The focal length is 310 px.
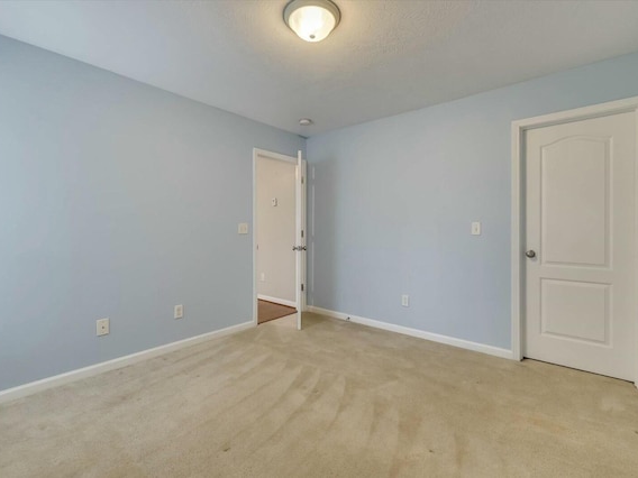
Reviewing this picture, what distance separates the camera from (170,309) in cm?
289

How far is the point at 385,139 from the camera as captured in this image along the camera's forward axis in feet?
11.2

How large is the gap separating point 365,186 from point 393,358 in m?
1.88

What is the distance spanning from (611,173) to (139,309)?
3840mm

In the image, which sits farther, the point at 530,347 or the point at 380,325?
the point at 380,325

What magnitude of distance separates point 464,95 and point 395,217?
4.25 ft

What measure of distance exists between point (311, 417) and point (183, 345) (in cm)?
165

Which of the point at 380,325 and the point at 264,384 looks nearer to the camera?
the point at 264,384

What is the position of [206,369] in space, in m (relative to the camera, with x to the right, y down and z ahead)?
(-0.89, 1.03, 2.50)

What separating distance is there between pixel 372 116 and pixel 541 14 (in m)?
1.77

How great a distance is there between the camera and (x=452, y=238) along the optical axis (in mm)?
2975

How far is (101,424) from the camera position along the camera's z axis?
1.82 m

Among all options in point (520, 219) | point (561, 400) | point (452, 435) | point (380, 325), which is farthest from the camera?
point (380, 325)

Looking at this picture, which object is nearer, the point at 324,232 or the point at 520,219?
the point at 520,219

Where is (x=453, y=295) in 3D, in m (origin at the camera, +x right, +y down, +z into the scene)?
(1.29, 0.54, 2.98)

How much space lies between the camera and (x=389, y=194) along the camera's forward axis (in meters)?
3.42

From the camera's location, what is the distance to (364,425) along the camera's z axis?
5.80 feet

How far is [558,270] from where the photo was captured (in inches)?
97.6

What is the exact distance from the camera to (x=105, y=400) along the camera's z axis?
6.82 feet

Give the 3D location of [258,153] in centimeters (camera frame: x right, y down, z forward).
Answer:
(-68, -98, 360)

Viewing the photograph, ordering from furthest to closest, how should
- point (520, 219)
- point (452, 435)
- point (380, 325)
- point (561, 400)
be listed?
1. point (380, 325)
2. point (520, 219)
3. point (561, 400)
4. point (452, 435)

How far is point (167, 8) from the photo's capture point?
5.71ft

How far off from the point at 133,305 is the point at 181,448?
4.69 ft
